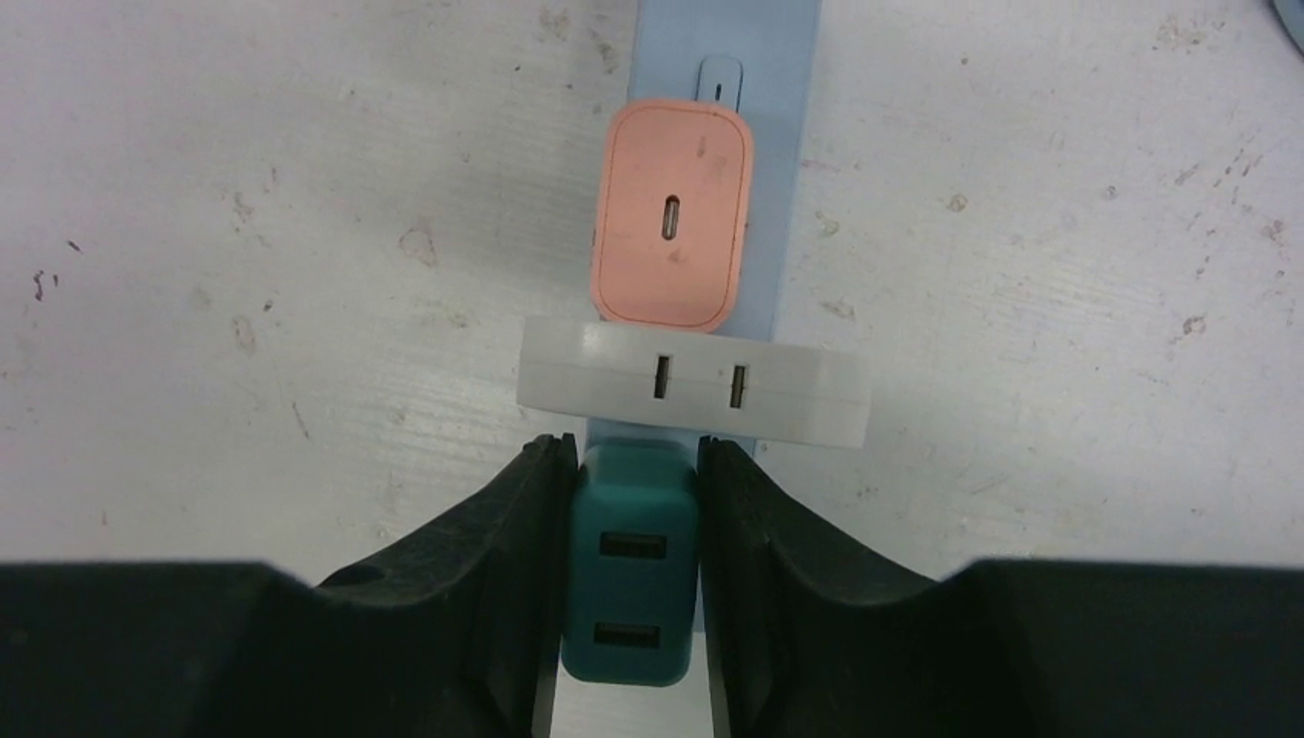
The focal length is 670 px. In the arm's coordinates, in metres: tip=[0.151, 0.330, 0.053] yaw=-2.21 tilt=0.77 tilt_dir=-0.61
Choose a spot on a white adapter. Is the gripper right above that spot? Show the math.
White adapter: at (691, 385)
Going straight down, the gripper lands at: (633, 449)
Gap right in the picture ≈ 0.011 m
Gap up in the picture ≈ 0.019 m
Picture right, in the arm's axes = (cos(yaw), sin(yaw)) = (cos(-2.21), sin(-2.21)) = (-0.597, -0.803)
Picture up, in the arm's axes = (-sin(yaw), cos(yaw)) = (0.803, -0.597)
Move = gap right × picture right + gap up × picture up = 0.011 × (-0.597, -0.803) + 0.019 × (0.803, -0.597) = (0.009, -0.020) m
New position = tip + move = (0.151, 0.330) + (0.009, -0.020) = (0.160, 0.310) m
Distance to move = √(0.009² + (-0.020)²) = 0.022 m
Lined up (within 0.02 m)? 0.022 ≥ 0.02, so no
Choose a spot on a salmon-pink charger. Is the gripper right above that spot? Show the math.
Salmon-pink charger: at (672, 216)
Going straight down, the gripper lands at: (633, 449)
Gap right in the picture ≈ 0.009 m
Gap up in the picture ≈ 0.049 m
Picture right, in the arm's axes = (cos(yaw), sin(yaw)) = (cos(-2.21), sin(-2.21)) = (-0.597, -0.803)
Picture up, in the arm's axes = (-sin(yaw), cos(yaw)) = (0.803, -0.597)
Move = gap right × picture right + gap up × picture up = 0.009 × (-0.597, -0.803) + 0.049 × (0.803, -0.597) = (0.034, -0.036) m
New position = tip + move = (0.151, 0.330) + (0.034, -0.036) = (0.185, 0.294) m
Distance to move = √(0.034² + (-0.036)²) = 0.050 m
Lined up (within 0.02 m)? 0.050 ≥ 0.02, so no
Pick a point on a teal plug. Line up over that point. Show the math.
Teal plug: at (628, 592)
Going straight down, the gripper lands at: (633, 449)
Gap right in the picture ≈ 0.000 m
Gap up in the picture ≈ -0.021 m
Picture right, in the arm's axes = (cos(yaw), sin(yaw)) = (cos(-2.21), sin(-2.21)) = (-0.597, -0.803)
Picture up, in the arm's axes = (-sin(yaw), cos(yaw)) = (0.803, -0.597)
Move = gap right × picture right + gap up × picture up = 0.000 × (-0.597, -0.803) + (-0.021) × (0.803, -0.597) = (-0.017, 0.013) m
New position = tip + move = (0.151, 0.330) + (-0.017, 0.013) = (0.134, 0.343) m
Distance to move = √((-0.017)² + 0.013²) = 0.021 m
Lined up to begin with (within 0.02 m)? 0.021 ≥ 0.02, so no
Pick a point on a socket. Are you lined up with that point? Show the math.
Socket: at (720, 77)
Going straight down, the gripper lands at: (633, 449)
Gap right in the picture ≈ 0.020 m
Gap up in the picture ≈ 0.087 m
Picture right, in the arm's axes = (cos(yaw), sin(yaw)) = (cos(-2.21), sin(-2.21)) = (-0.597, -0.803)
Picture up, in the arm's axes = (-sin(yaw), cos(yaw)) = (0.803, -0.597)
Move = gap right × picture right + gap up × picture up = 0.020 × (-0.597, -0.803) + 0.087 × (0.803, -0.597) = (0.058, -0.068) m
New position = tip + move = (0.151, 0.330) + (0.058, -0.068) = (0.209, 0.262) m
Distance to move = √(0.058² + (-0.068)²) = 0.089 m
Lined up (within 0.02 m)? 0.089 ≥ 0.02, so no
